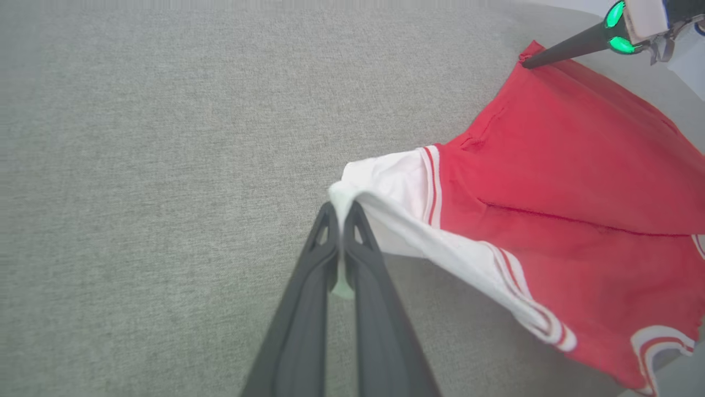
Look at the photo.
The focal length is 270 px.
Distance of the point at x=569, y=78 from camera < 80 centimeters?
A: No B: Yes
B
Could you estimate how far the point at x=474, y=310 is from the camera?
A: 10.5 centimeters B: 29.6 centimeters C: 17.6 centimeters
C
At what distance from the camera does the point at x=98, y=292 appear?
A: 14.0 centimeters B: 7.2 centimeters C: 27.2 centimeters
A
